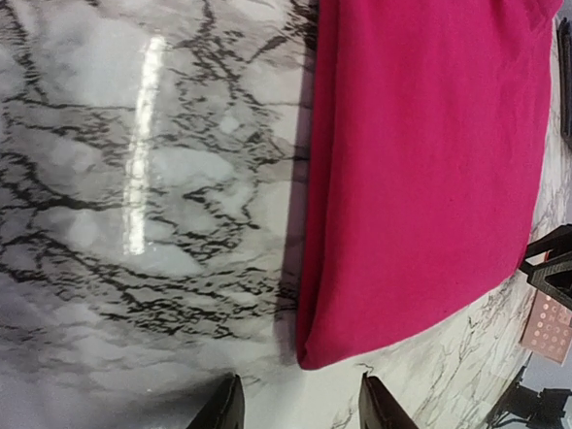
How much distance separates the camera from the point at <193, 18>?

6.9 cm

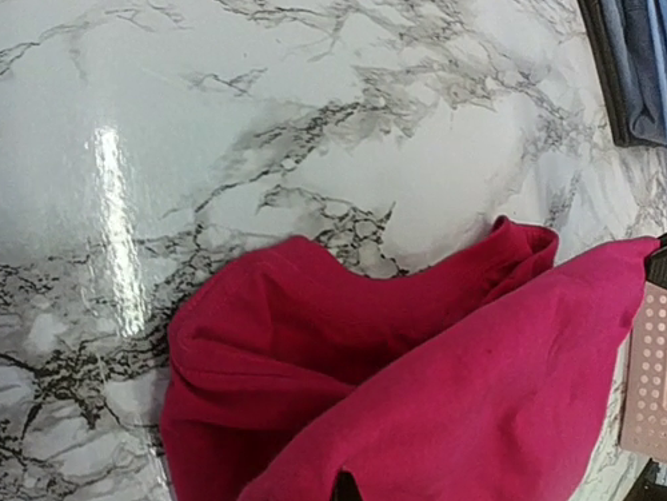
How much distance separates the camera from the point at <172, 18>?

16.0 cm

